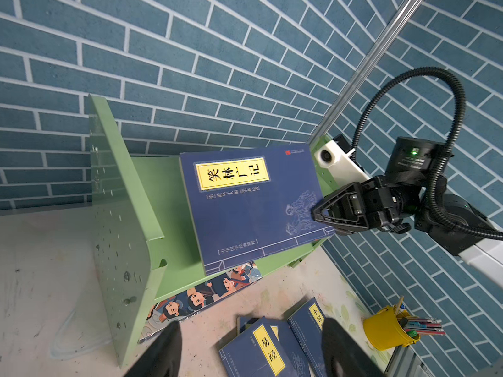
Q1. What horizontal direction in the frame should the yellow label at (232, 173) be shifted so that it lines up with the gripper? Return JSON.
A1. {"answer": "right"}

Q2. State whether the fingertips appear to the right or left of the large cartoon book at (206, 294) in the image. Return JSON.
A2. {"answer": "right"}

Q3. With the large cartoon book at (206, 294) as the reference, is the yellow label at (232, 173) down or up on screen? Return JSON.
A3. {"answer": "up"}

